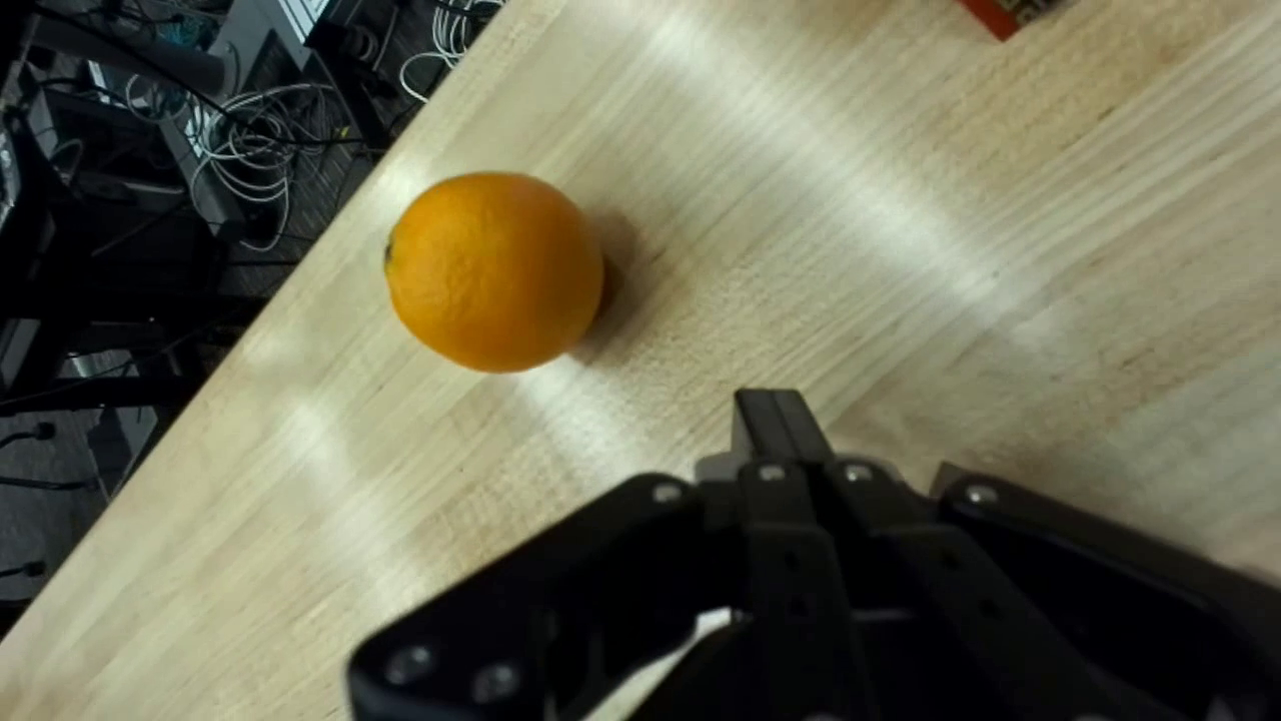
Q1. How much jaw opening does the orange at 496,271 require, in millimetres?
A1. 57 mm.

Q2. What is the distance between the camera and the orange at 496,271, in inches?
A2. 6.9 in.

